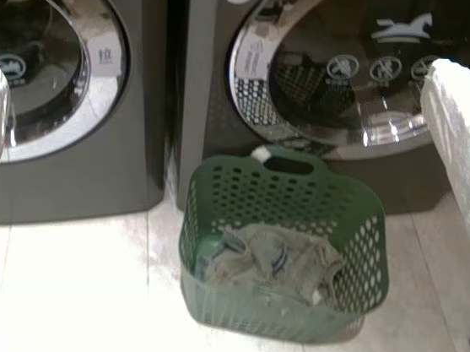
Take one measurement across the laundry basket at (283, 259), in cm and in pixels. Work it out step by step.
Real size ≈ 38.5 cm
Endpoints: (270, 336), (303, 155)
Apparent size = √((303 − 270)² + (336 − 155)²) = 184 px
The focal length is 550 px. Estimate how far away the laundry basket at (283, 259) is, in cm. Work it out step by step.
Distance = focal length × real size ÷ apparent size = 550 × 38.5 ÷ 184 = 115.1 cm
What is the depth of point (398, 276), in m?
1.286
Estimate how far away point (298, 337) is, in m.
1.144
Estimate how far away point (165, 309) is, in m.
1.227
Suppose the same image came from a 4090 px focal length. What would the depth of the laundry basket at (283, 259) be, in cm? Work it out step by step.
Distance = focal length × real size ÷ apparent size = 4090 × 38.5 ÷ 184 = 855.8 cm
